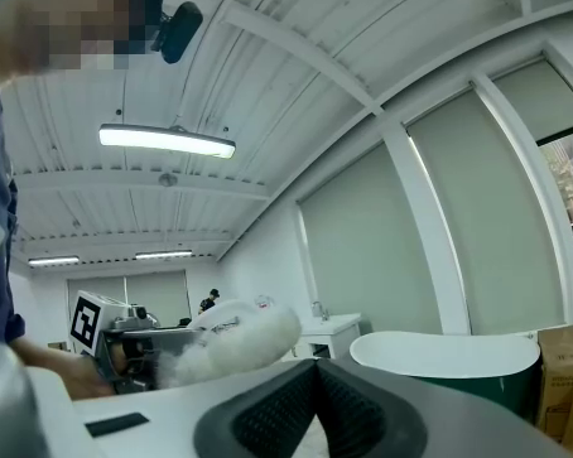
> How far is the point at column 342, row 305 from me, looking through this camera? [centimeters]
202 cm.
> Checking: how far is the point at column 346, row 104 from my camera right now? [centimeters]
173 cm.
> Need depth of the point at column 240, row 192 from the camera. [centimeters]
261 cm.
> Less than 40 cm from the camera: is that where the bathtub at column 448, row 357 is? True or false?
False.
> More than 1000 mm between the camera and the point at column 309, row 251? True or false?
True.
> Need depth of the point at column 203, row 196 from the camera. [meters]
2.82 m.
